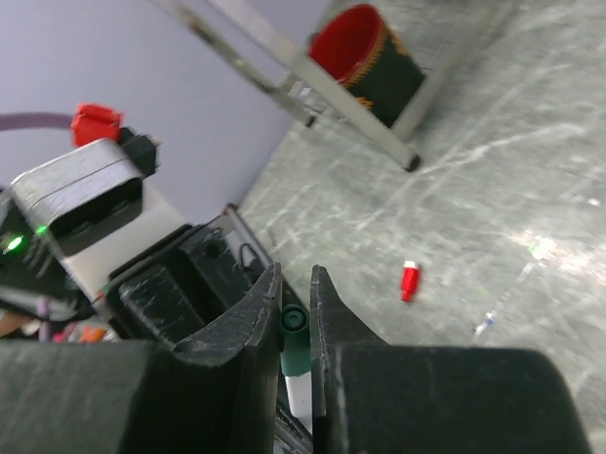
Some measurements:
Operator: What's the difference between how far the loose small red plastic cap at 409,280 is and how far the spot at 520,340 is from the camera? Reply in plain English.
Robot: The front-to-back separation from the spot at 520,340 back to the loose small red plastic cap at 409,280 is 8.5 centimetres.
Operator: Checking: how far is the spot at 275,151 from my camera right now? Reply in plain English.
Robot: From where the picture was taken, the spot at 275,151 is about 72.0 centimetres away.
Operator: What distance is there between the spot at 520,340 and the loose small red plastic cap at 409,280? Reply in plain English.
Robot: The actual distance between the spot at 520,340 and the loose small red plastic cap at 409,280 is close to 11.3 centimetres.
Operator: Depth to the spot at 503,239, please. Reply in plain English.
Robot: From the look of it, the spot at 503,239 is 33.8 centimetres from the camera.
Operator: What's the distance from my viewpoint to the spot at 90,67? Reply in plain English.
Robot: The camera sees the spot at 90,67 at a depth of 57.1 centimetres.
Operator: What is the distance between the camera and the spot at 132,37? Reply in plain English.
Robot: The camera sees the spot at 132,37 at a depth of 57.6 centimetres.
Operator: Find the distance between the spot at 402,415 and the camera. Reply in plain English.
Robot: The range from the camera to the spot at 402,415 is 3.0 centimetres.
